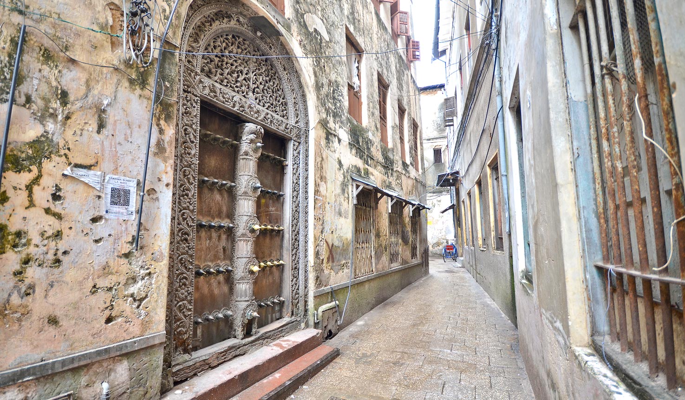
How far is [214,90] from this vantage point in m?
3.52

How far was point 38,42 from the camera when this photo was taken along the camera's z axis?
2104 mm

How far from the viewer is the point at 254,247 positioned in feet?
13.6

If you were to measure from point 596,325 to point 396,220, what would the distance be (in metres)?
7.32

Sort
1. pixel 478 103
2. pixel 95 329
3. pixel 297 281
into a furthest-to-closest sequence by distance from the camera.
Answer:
1. pixel 478 103
2. pixel 297 281
3. pixel 95 329

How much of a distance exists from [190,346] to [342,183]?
3.52 meters

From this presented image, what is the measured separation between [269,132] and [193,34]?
145cm

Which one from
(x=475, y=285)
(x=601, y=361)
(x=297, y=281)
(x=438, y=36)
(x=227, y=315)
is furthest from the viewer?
(x=438, y=36)

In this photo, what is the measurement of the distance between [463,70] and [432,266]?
8.99 metres

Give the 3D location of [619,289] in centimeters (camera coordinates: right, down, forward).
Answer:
(134, 43, 164)

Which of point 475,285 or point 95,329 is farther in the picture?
point 475,285

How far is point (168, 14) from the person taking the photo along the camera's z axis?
9.51 ft

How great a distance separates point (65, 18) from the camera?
223cm

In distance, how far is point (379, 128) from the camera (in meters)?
8.15

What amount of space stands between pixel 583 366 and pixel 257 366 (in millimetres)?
2781

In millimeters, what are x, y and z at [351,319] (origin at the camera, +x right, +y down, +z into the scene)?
(156, 2108, 5980)

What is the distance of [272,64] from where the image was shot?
4539 millimetres

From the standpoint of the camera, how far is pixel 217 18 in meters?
3.66

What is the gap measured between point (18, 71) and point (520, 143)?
4747mm

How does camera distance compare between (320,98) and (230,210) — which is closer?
(230,210)

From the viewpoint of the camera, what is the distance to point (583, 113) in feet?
6.43

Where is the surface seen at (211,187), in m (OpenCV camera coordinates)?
(-1.41, -0.14, 3.63)

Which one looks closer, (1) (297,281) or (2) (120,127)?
(2) (120,127)
